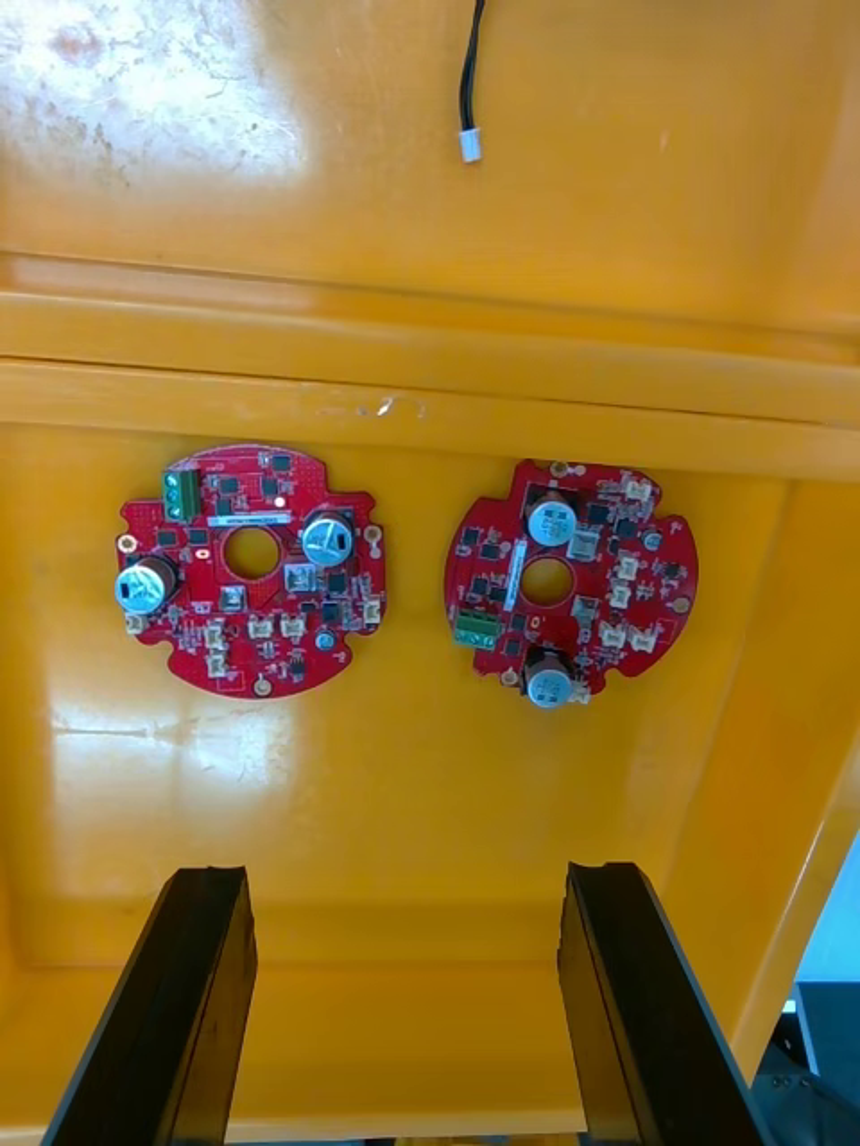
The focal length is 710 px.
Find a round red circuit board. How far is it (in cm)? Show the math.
Pixel: (627, 586)
Opposite edges: (444, 577), (693, 594)
Apparent span = √((693 − 444)² + (594 − 577)²) = 250 px
Real span ≈ 9.0 cm
Distance = focal length × real span / apparent span = 710 × 9.0 / 250 = 25.6 cm
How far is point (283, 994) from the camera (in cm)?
32.4
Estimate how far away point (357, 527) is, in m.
0.245
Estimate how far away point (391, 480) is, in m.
0.246
